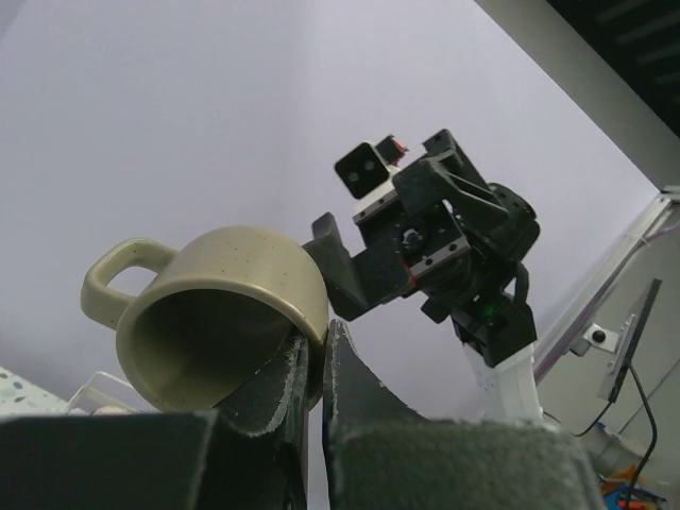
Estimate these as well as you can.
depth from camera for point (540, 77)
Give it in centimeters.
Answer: 70.1cm
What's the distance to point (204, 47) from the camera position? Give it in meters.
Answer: 0.636m
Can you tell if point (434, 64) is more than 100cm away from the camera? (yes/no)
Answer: no
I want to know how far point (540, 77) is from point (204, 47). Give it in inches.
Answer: 21.9in
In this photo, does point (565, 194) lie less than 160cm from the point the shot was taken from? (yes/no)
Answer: yes
